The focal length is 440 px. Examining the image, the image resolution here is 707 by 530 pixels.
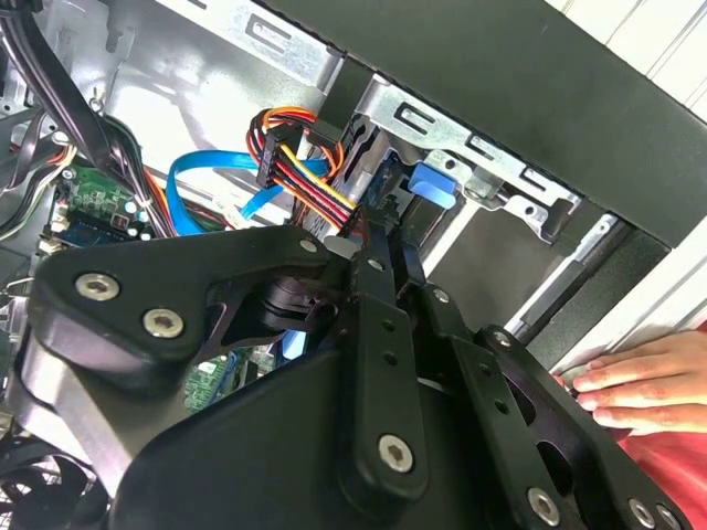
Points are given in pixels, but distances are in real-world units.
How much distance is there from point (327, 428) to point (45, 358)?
4.5 centimetres

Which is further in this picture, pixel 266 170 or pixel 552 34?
pixel 266 170

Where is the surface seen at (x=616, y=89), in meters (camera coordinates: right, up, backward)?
(0.076, 0.050, -0.124)

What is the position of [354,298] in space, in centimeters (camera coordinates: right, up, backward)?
(0.1, -0.8, -9.9)

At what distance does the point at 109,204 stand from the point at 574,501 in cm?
31.1

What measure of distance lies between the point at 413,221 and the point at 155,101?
0.687 ft

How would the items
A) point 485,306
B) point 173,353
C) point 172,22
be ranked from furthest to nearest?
point 172,22 > point 485,306 > point 173,353

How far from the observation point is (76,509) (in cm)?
31.6

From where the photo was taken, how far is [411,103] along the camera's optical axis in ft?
0.418

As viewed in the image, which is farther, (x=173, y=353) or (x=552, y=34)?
(x=552, y=34)

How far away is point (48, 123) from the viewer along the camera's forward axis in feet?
0.794

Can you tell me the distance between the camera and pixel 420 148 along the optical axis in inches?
5.86

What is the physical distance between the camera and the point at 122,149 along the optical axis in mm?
220

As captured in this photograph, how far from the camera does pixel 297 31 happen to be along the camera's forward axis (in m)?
0.116

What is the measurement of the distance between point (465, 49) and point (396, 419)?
0.098 m

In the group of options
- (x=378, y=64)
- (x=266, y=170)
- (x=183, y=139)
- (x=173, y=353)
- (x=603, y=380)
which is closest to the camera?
(x=173, y=353)

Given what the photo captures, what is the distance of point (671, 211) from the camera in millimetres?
145

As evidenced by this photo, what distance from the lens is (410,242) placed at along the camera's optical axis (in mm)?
149

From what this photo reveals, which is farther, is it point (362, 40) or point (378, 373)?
point (362, 40)

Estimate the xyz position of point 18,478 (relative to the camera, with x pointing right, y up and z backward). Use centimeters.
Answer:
(-25.0, -16.2, -32.6)

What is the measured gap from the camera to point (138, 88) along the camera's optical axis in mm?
277

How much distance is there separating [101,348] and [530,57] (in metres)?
0.123

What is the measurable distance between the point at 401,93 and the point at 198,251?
0.075m
